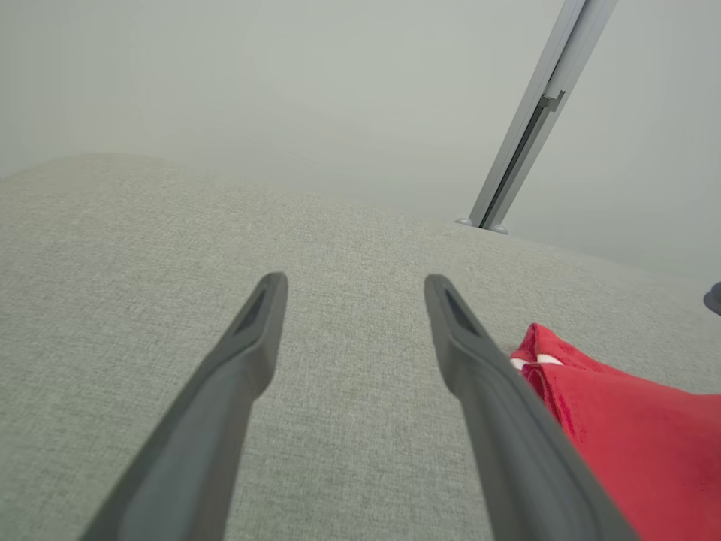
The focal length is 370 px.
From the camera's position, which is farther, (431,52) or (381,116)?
(381,116)

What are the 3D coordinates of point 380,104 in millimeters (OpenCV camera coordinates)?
(34, -284, 620)

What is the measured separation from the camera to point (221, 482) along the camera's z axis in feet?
0.21

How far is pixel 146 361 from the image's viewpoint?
0.20m

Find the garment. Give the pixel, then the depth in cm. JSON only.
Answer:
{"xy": [677, 444], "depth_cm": 17.5}

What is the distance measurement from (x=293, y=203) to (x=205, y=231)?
10.9 cm

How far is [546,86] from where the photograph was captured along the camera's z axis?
59.2 centimetres

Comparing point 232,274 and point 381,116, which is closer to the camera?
point 232,274

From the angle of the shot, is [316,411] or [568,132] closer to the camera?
[316,411]

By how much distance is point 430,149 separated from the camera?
0.66 m

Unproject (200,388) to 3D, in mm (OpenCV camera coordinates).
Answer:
(-30, 22, 70)

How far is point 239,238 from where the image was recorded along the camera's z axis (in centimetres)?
30.1

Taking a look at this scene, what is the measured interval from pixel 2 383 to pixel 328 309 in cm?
17.1

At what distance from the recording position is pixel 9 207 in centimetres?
28.8

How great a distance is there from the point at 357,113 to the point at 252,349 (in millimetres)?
624

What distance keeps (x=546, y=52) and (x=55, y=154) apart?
916 mm

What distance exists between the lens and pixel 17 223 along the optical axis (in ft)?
0.89

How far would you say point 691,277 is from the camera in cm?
77.4
